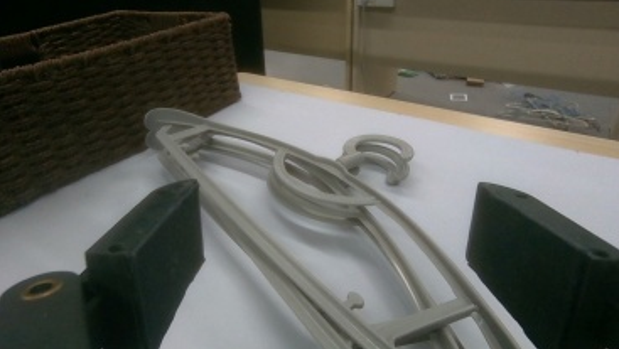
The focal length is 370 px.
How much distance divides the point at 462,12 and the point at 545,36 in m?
0.32

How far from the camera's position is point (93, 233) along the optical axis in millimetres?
312

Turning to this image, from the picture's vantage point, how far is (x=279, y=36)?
81.11 inches

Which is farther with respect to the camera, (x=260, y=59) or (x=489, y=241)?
(x=260, y=59)

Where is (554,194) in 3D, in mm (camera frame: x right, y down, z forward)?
(218, 18, 330)

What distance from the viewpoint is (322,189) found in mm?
332

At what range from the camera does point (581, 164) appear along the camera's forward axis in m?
0.37

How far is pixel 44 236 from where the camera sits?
31.1 centimetres

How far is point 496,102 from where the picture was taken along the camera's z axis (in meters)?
2.17

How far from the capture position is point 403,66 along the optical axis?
1.76 meters

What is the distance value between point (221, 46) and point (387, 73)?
74.04 inches

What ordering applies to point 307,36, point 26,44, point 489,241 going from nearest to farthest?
1. point 489,241
2. point 26,44
3. point 307,36

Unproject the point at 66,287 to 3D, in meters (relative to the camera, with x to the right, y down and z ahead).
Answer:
(-0.041, 0.019, 0.060)

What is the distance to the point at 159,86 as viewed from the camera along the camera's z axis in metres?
0.44

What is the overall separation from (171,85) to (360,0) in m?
1.47

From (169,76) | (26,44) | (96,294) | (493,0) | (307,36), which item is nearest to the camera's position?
(96,294)

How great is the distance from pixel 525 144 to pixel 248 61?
1.34m

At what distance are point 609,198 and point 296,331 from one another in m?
0.30

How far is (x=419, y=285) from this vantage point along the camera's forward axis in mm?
238

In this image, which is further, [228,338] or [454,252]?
[454,252]

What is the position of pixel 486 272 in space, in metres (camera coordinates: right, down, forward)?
(0.046, 0.026, 0.097)

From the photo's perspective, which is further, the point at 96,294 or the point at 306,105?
the point at 306,105

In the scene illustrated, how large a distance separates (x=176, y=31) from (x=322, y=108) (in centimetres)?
21.3
